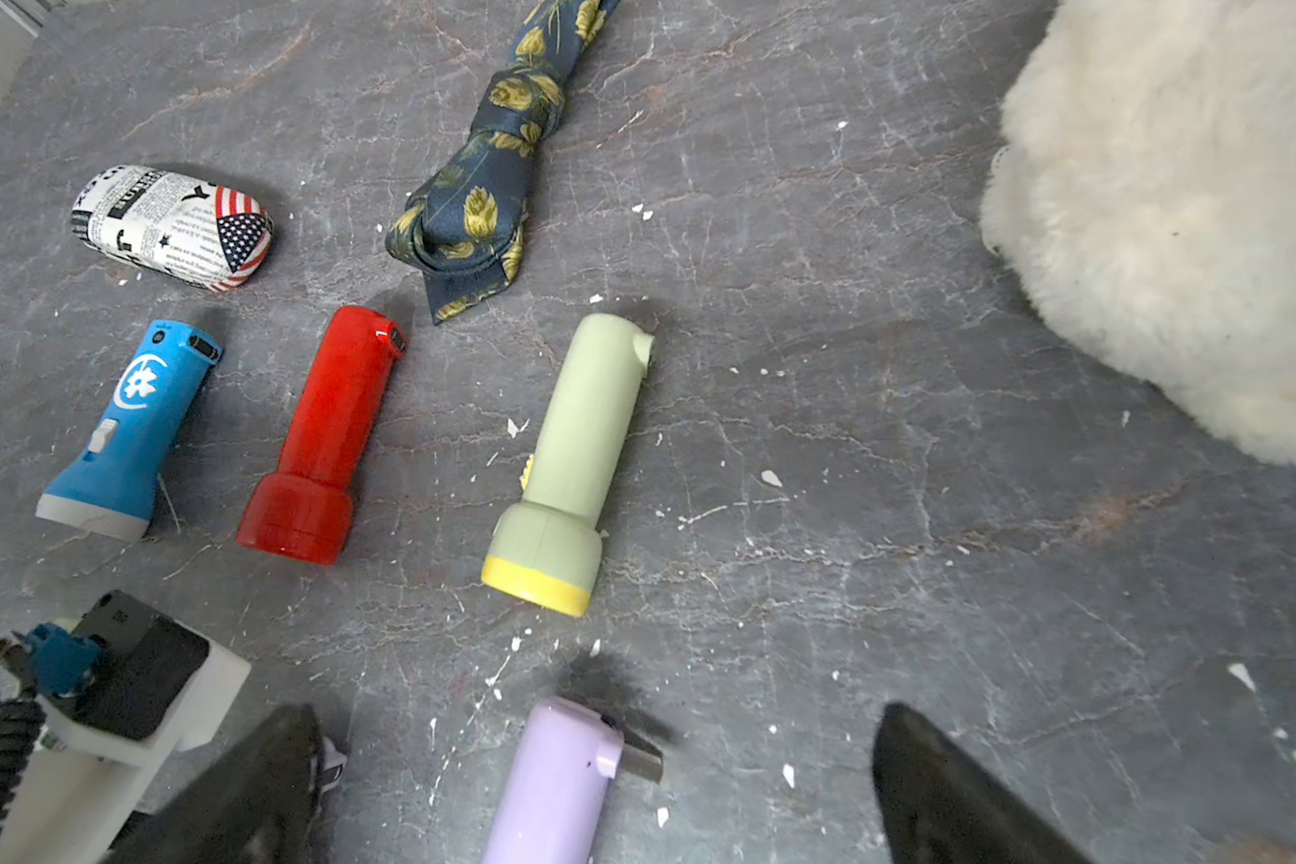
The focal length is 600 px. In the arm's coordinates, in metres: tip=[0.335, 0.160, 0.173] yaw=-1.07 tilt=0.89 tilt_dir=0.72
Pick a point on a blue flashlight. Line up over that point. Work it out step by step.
Blue flashlight: pixel (99, 494)
Spot straight below the gripper: (706, 692)
Offset right in the image ≈ -0.298 m
Offset up in the image ≈ 0.080 m
Image right, in the arm's axes = (cos(yaw), sin(yaw)) = (cos(-1.07), sin(-1.07)) = (0.480, -0.877)
Image up, in the arm's axes = (-sin(yaw), cos(yaw)) = (0.877, 0.480)
Move = offset right × image right + offset up × image up = -0.298 × (0.480, -0.877) + 0.080 × (0.877, 0.480) = (-0.073, 0.300) m
Target = tip + move = (0.335, 0.160) + (-0.073, 0.300) = (0.262, 0.460) m
Length of the move = √((-0.073)² + 0.300²) = 0.309 m
Already lined up (within 0.02 m)? 0.309 ≥ 0.02, so no
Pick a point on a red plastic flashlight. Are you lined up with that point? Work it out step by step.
Red plastic flashlight: pixel (294, 523)
Spot straight below the gripper: (706, 692)
Offset right in the image ≈ -0.177 m
Offset up in the image ≈ 0.062 m
Image right, in the arm's axes = (cos(yaw), sin(yaw)) = (cos(-1.07), sin(-1.07)) = (0.480, -0.877)
Image up, in the arm's axes = (-sin(yaw), cos(yaw)) = (0.877, 0.480)
Move = offset right × image right + offset up × image up = -0.177 × (0.480, -0.877) + 0.062 × (0.877, 0.480) = (-0.031, 0.185) m
Target = tip + move = (0.335, 0.160) + (-0.031, 0.185) = (0.304, 0.345) m
Length of the move = √((-0.031)² + 0.185²) = 0.188 m
Lined up (within 0.02 m)? 0.188 ≥ 0.02, so no
